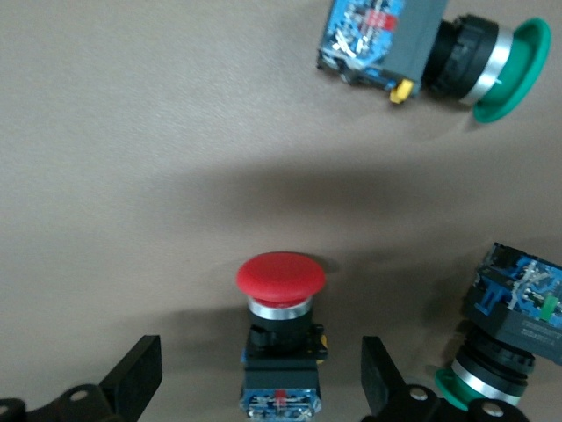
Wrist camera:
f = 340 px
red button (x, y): (281, 345)
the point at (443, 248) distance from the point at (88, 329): 18.8 cm
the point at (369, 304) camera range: 17.6 cm
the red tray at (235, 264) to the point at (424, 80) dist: No red tray in view
